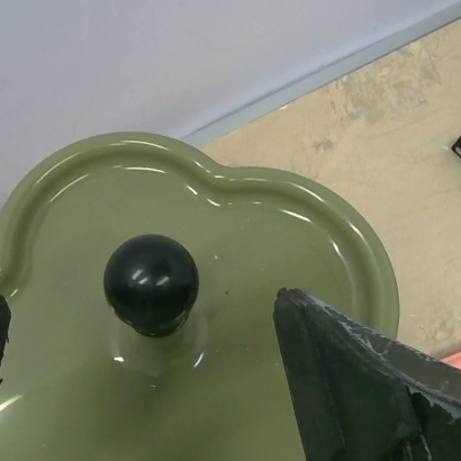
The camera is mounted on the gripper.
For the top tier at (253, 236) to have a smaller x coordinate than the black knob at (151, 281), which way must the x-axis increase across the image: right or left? left
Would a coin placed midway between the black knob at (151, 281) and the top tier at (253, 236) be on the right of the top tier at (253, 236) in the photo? no
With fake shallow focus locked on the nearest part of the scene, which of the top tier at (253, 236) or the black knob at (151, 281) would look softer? the top tier
